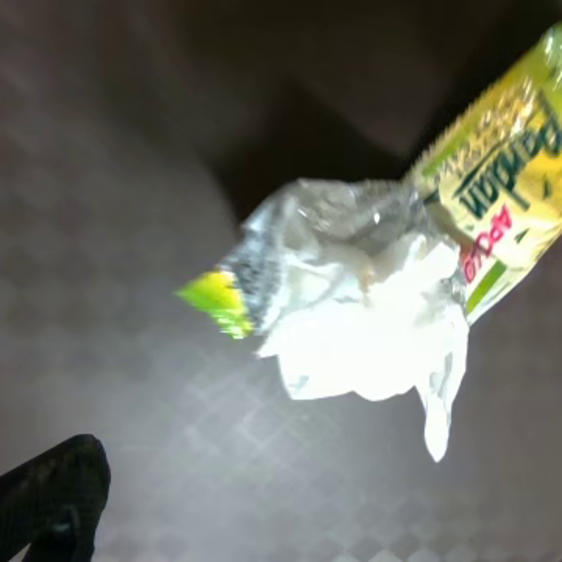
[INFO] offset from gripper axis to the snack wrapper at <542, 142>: right by 2.6 in / up by 1.6 in
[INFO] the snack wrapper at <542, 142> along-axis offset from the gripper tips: 3.9 in
